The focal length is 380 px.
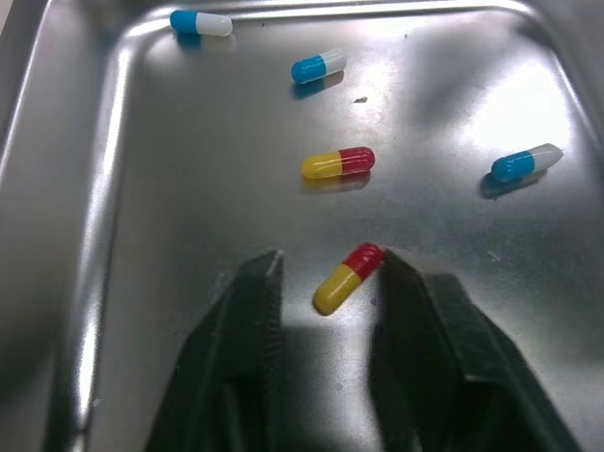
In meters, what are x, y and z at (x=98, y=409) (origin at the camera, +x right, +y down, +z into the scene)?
(-0.048, 0.043, 0.088)

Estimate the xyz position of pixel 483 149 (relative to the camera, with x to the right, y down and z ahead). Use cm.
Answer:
(5.7, -2.4, 11.8)

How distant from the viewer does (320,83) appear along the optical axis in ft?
0.428

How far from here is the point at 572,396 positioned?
8.7cm

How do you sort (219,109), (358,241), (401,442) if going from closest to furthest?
(401,442), (358,241), (219,109)

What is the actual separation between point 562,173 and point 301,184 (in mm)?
79

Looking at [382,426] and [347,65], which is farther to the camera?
[347,65]

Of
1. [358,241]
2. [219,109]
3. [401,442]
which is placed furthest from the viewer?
[219,109]

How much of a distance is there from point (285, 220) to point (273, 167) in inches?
0.73

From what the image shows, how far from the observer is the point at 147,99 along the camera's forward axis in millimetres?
128

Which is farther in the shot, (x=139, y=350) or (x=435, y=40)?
(x=435, y=40)

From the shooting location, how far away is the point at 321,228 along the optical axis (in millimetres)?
107

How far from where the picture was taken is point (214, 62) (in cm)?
13.5

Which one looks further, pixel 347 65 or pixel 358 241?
pixel 347 65

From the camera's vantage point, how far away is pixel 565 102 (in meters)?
0.125

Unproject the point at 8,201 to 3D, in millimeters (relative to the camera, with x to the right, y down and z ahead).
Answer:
(-74, -6, 94)

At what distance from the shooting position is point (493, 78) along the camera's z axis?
0.130m

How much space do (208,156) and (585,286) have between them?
0.368ft

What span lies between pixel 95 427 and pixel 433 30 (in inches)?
6.43

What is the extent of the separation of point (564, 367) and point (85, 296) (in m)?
0.122

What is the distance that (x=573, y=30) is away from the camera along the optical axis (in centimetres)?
13.2

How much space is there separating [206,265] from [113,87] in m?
0.073

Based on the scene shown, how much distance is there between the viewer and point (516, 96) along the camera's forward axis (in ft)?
0.415
